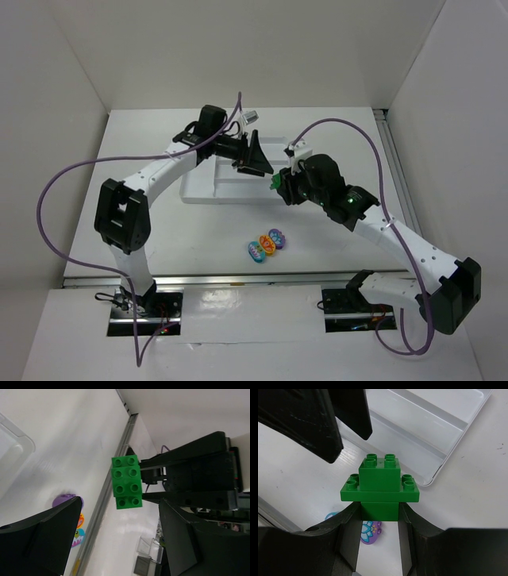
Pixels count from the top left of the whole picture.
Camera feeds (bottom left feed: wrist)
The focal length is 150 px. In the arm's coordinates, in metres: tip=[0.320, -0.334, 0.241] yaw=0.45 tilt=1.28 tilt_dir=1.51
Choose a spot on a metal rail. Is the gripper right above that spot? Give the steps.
Metal rail: pixel (105, 494)
Where the gripper would land: (12, 499)
Error right in the picture ≈ 0.263 m
Error up in the picture ≈ 0.017 m
Picture right, in the arm's axes = (cos(yaw), sin(yaw)) = (cos(0.45), sin(0.45)) = (0.900, 0.435)
Picture up, in the arm's axes = (-sin(yaw), cos(yaw)) = (-0.435, 0.900)
Move = error right × picture right + error up × picture up = 0.263 × (0.900, 0.435) + 0.017 × (-0.435, 0.900) = (0.229, 0.130) m
Goal = tip + move = (0.320, -0.334) + (0.229, 0.130) = (0.549, -0.204) m
Distance to move = √(0.229² + 0.130²) = 0.263 m
Lined up (within 0.02 m)? 0.263 ≥ 0.02, so no
